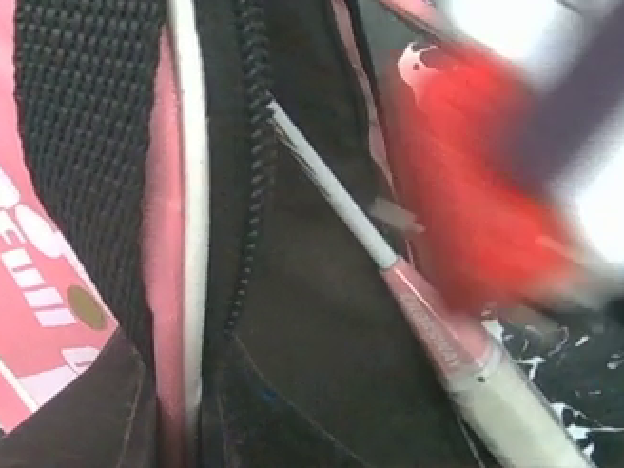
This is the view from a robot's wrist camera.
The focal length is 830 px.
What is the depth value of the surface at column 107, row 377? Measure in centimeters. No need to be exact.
10

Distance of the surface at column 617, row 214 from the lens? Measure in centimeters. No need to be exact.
7

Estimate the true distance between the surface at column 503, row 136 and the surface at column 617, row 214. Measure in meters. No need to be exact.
0.01

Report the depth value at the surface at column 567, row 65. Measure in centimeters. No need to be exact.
7

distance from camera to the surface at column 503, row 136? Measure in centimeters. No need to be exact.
7

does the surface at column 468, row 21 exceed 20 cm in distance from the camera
No.

